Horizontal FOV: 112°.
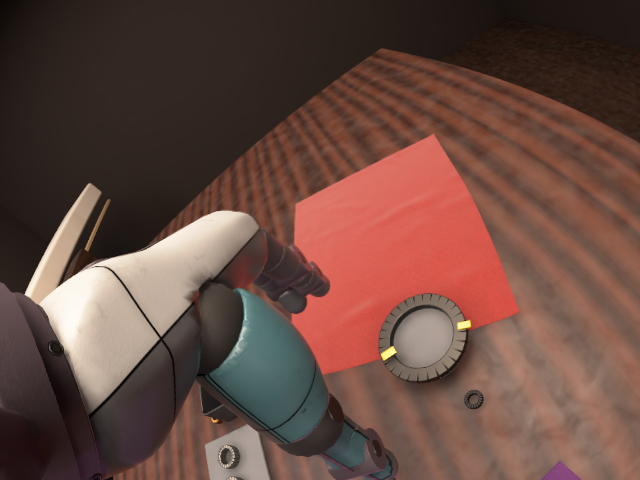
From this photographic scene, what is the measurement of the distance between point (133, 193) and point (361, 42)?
196.9cm

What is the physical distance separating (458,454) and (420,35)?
257.2cm

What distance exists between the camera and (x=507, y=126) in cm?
49.8

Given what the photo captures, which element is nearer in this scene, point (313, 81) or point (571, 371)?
point (571, 371)

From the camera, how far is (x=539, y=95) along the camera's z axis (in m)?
0.488

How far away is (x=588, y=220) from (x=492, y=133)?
25.0 centimetres

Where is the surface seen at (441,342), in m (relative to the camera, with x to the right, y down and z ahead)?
(0.138, 0.116, 0.342)

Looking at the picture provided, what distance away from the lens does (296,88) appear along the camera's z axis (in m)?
2.078

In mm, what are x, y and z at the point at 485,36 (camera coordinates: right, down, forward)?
(1339, -1646, 2061)

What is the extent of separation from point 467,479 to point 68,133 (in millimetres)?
2579

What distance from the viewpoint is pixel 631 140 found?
327mm

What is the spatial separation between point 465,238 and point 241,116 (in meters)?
1.994

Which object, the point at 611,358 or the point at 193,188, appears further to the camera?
the point at 193,188

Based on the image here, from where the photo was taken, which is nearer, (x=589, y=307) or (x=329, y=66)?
(x=589, y=307)

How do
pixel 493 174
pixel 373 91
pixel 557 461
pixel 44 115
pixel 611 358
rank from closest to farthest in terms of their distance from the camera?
1. pixel 557 461
2. pixel 611 358
3. pixel 493 174
4. pixel 373 91
5. pixel 44 115

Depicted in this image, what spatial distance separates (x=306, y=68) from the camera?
6.598ft

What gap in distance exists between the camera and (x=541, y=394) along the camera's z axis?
0.871 ft

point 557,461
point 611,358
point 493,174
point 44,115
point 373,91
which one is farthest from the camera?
point 44,115

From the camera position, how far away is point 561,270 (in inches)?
12.75

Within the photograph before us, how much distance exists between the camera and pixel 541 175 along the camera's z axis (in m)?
0.408

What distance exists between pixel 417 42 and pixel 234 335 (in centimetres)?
260.9

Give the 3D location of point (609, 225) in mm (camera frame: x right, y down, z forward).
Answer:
(372, -19, 305)

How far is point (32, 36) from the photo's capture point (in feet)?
4.028
